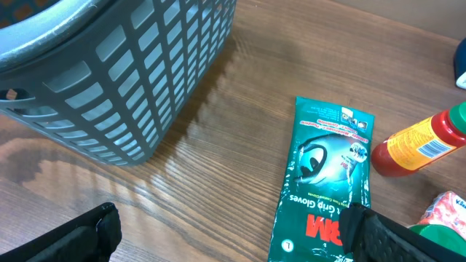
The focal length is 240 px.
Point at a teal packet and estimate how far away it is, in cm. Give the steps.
Pixel: (325, 181)
Edge pixels: (284, 179), (369, 194)
Apparent size = √((369 − 284)² + (194 − 179)²) = 86 px
Real size ≈ 12.9 cm
Depth = focal length × real size ÷ apparent size = 240 × 12.9 ÷ 86 = 36.0 cm
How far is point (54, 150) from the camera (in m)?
0.368
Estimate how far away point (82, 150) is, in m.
0.255
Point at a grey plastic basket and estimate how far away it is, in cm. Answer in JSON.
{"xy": [99, 83], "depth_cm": 16.8}
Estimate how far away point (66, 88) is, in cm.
14.9
